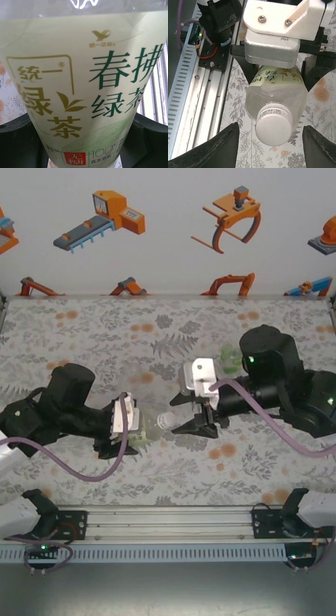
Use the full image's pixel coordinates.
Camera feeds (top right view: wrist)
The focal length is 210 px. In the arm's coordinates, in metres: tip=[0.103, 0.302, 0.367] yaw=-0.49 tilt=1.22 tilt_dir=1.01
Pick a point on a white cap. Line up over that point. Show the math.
White cap: at (273, 128)
Where the gripper would land: (267, 132)
Gap right in the image ≈ 0.004 m
Gap up in the image ≈ 0.002 m
Image right, in the arm's axes = (cos(yaw), sin(yaw)) = (cos(-0.49), sin(-0.49)) = (0.882, -0.471)
Image up, in the arm's axes = (-sin(yaw), cos(yaw)) = (0.471, 0.882)
Move = gap right × image right + gap up × image up = 0.004 × (0.882, -0.471) + 0.002 × (0.471, 0.882) = (0.004, 0.000) m
Target = tip + move = (0.103, 0.302) + (0.004, 0.000) = (0.107, 0.302) m
Distance to move = √(0.004² + 0.000²) = 0.004 m
Lined up to begin with (within 0.02 m)? 0.004 < 0.02, so yes
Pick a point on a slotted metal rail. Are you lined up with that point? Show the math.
Slotted metal rail: at (193, 104)
Where the gripper would land: (267, 132)
Gap right in the image ≈ -0.125 m
Gap up in the image ≈ 0.133 m
Image right, in the arm's axes = (cos(yaw), sin(yaw)) = (cos(-0.49), sin(-0.49)) = (0.882, -0.471)
Image up, in the arm's axes = (-sin(yaw), cos(yaw)) = (0.471, 0.882)
Move = gap right × image right + gap up × image up = -0.125 × (0.882, -0.471) + 0.133 × (0.471, 0.882) = (-0.048, 0.176) m
Target = tip + move = (0.103, 0.302) + (-0.048, 0.176) = (0.055, 0.478) m
Distance to move = √((-0.048)² + 0.176²) = 0.182 m
Lined up (within 0.02 m)? 0.182 ≥ 0.02, so no
